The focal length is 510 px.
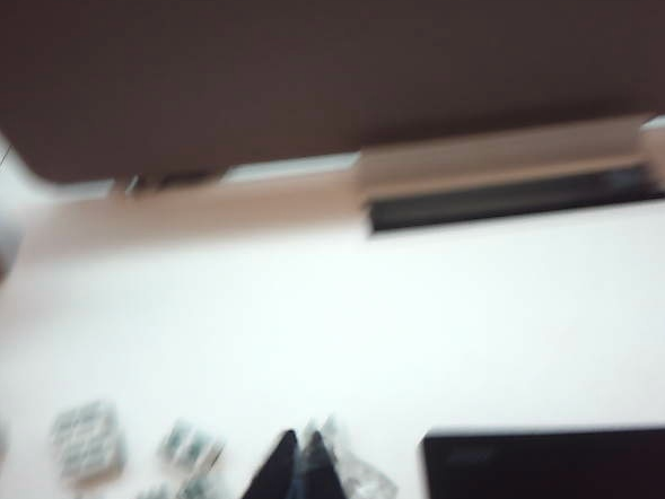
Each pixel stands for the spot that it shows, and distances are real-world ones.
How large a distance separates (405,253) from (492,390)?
7.37 inches

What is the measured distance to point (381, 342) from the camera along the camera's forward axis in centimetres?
51.7

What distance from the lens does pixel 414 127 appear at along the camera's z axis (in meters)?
0.65

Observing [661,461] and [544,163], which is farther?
[544,163]

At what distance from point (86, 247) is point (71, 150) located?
0.12 meters

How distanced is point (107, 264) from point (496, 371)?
465 mm

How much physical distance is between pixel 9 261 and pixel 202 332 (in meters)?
0.29

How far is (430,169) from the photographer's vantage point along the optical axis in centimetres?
66.6

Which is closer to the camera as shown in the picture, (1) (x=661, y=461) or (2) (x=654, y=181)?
(1) (x=661, y=461)

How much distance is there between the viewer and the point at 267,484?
82 millimetres

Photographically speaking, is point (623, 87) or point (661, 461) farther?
point (623, 87)

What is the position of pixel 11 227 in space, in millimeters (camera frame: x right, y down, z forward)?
(-426, -29, 702)

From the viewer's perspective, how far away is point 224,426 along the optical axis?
0.48 m

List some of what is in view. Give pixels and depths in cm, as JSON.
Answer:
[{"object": "mat", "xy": [562, 471], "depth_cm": 41.3}]

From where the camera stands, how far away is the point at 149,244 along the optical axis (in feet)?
2.14

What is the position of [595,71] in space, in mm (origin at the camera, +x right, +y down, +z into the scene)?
(316, -214, 607)

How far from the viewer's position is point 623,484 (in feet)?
1.31

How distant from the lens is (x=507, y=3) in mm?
537
